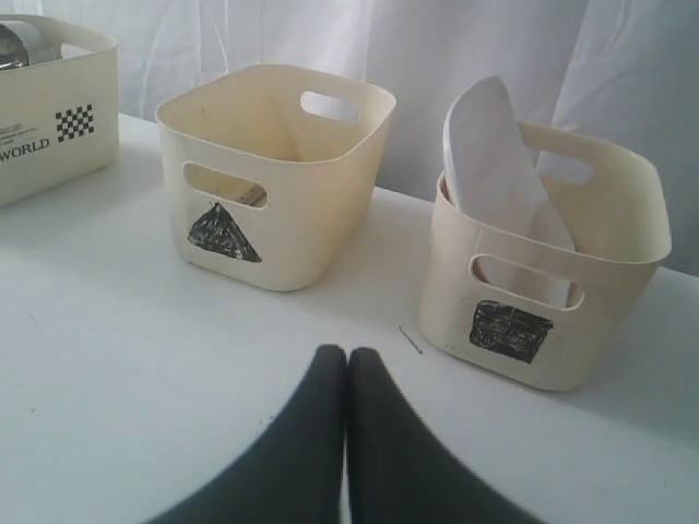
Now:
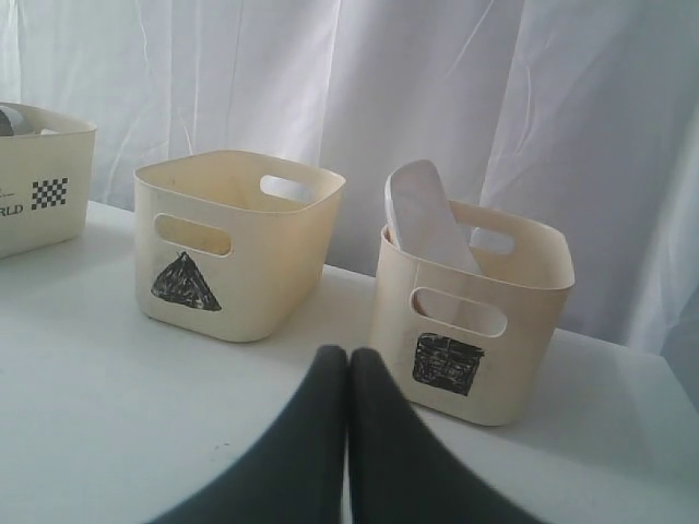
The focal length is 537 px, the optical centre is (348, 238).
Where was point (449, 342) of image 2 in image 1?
[513, 311]
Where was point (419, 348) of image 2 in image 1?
[478, 314]
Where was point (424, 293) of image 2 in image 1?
[486, 259]
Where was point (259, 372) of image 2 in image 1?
[303, 330]
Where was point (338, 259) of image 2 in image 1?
[389, 179]
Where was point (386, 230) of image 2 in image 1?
[442, 181]
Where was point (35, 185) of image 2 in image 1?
[58, 115]
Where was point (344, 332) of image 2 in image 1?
[397, 275]
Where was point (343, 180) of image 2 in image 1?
[394, 101]
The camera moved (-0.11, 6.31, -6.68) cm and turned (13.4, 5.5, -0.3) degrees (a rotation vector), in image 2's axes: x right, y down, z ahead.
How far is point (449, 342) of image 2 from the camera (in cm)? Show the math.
In image 1: (513, 311)
Lens distortion: small
Without the rotation = (513, 311) rotated by (-13.4, -5.5, 0.3) degrees = (465, 443)
Disparity in y = 443 − 342 = 101 px
Pixels from centre = 443 − 238 = 205 px
Depth = (focal length × move down − pixels from centre × move ahead) ÷ disparity = (537 × 6.31 − 205 × (-6.68)) ÷ 101 = (3388.47 − (-1369.4)) ÷ 101 = 4757.87 ÷ 101 = 47.1 cm
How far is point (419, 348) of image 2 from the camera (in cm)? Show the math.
In image 1: (478, 314)
Lens distortion: small
Without the rotation = (478, 314) rotated by (-13.4, -5.5, 0.3) degrees = (430, 447)
Disparity in y = 447 − 348 = 99 px
Pixels from centre = 447 − 238 = 209 px
Depth = (focal length × move down − pixels from centre × move ahead) ÷ disparity = (537 × 6.31 − 209 × (-6.68)) ÷ 99 = (3388.47 − (-1396.12)) ÷ 99 = 4784.59 ÷ 99 = 48.3 cm
